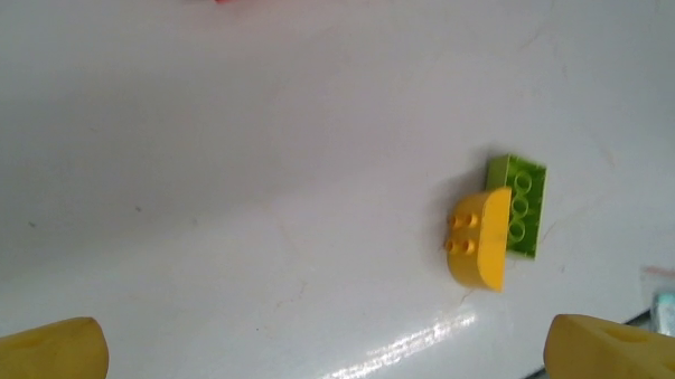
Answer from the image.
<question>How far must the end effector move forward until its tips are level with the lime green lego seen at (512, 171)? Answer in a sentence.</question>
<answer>Ignoring sideways offset, the lime green lego seen at (512, 171) is ahead of the fingertips along the gripper's pointing direction by 199 mm.</answer>
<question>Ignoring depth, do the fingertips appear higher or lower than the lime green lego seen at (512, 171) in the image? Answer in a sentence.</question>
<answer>In the image, the fingertips appear lower than the lime green lego seen at (512, 171).</answer>
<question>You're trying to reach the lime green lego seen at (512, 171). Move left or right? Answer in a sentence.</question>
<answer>To bring the tool in line with the lime green lego seen at (512, 171), nudge it right.</answer>
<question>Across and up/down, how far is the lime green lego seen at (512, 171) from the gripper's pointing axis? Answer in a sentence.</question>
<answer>It's 128 mm right and 53 mm down in the gripper's frame.</answer>
